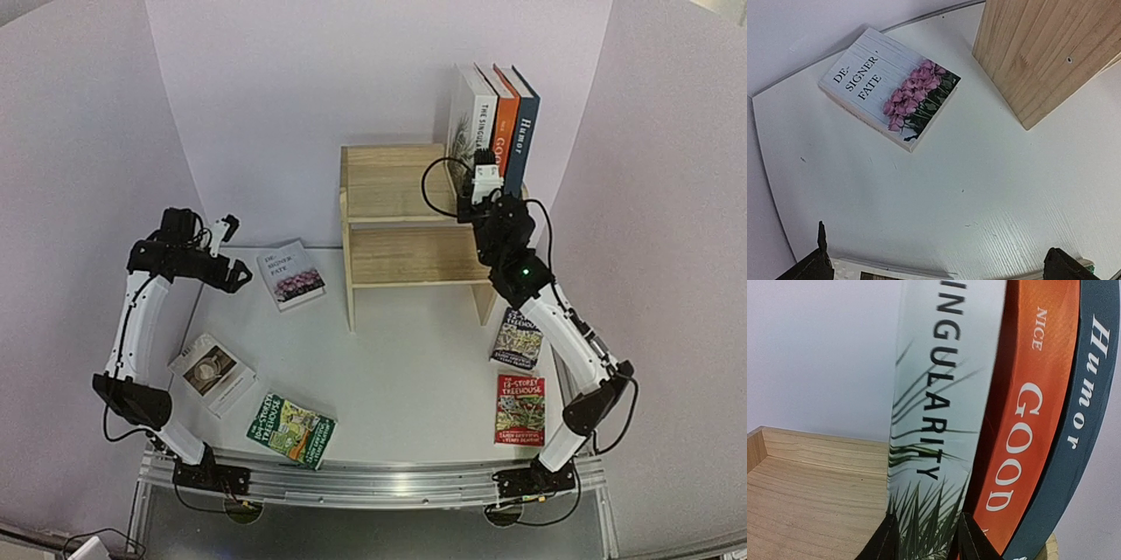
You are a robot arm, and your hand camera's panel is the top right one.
The vector from the flower book at <890, 87> to the spot at pixel <1014, 110> has a length of 0.24 m.
The distance between the lens and the spot at pixel <1068, 132> is 0.46 m.
For the flower book at <890, 87> versus the spot at pixel <822, 58>, closer to the camera is the flower book at <890, 87>.
The spot at pixel <853, 257> appears at a camera distance of 0.39 m.
As far as I can tell, the spot at pixel <925, 232> is 0.41 m from the camera.
